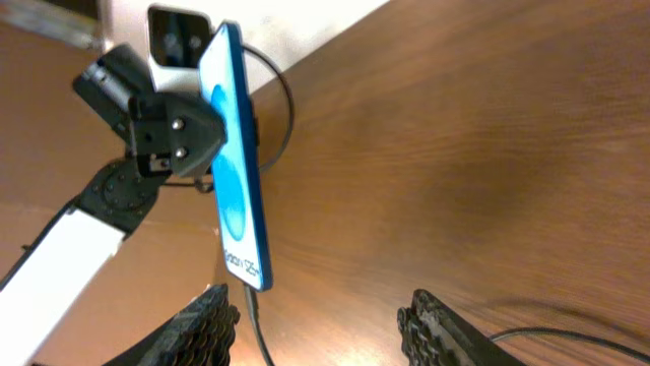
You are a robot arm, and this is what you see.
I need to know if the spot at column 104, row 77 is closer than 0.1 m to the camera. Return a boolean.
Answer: False
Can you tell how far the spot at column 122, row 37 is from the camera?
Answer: The camera is 0.710 m from the spot at column 122, row 37.
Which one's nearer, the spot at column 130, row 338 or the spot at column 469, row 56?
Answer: It looks like the spot at column 469, row 56 is nearer.
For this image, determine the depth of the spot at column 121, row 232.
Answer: Somewhere near 0.319 m.
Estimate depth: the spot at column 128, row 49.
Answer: I'd estimate 0.311 m.
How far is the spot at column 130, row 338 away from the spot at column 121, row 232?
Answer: Just about 0.734 m.
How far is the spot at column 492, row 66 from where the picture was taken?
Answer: About 0.326 m from the camera.
